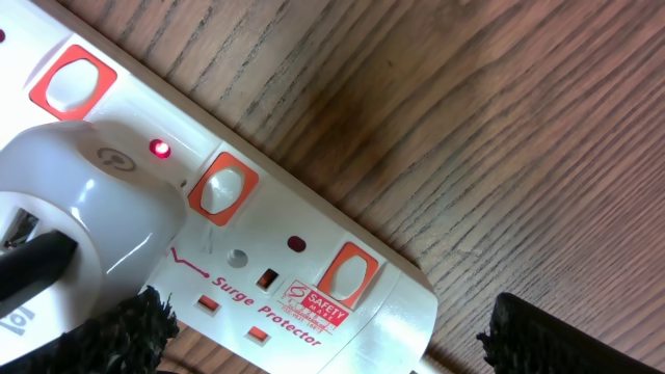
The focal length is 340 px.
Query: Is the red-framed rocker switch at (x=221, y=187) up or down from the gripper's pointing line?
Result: up
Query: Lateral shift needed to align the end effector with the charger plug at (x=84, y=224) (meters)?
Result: left 0.055 m
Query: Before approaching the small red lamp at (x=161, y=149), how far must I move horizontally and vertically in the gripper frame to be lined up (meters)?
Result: left 0.055 m and up 0.036 m
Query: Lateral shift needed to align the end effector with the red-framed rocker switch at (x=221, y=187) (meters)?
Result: left 0.036 m
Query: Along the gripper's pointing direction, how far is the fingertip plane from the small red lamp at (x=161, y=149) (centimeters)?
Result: 3.2 cm
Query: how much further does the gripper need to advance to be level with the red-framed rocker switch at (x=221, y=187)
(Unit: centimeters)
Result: 3.1 cm
